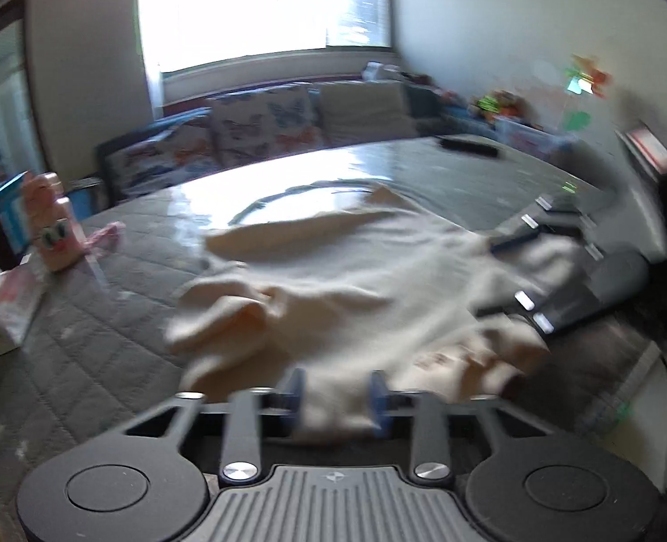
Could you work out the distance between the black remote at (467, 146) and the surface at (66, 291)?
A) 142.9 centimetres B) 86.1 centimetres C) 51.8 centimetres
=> B
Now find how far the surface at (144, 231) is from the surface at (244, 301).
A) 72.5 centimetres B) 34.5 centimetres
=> B
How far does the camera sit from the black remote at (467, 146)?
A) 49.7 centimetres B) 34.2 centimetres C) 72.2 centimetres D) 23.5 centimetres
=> C
